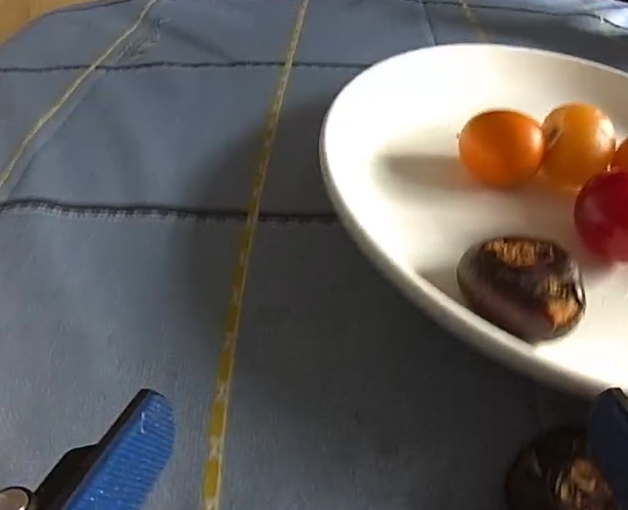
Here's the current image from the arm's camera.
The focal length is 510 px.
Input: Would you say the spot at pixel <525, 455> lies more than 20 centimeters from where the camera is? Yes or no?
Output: no
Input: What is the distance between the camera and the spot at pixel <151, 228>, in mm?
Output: I'd estimate 223 millimeters.
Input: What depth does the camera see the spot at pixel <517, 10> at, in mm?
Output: 452 millimeters from the camera.
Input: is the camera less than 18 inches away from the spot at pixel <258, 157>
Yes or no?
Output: yes
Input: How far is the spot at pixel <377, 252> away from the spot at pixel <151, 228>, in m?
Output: Approximately 0.115 meters.
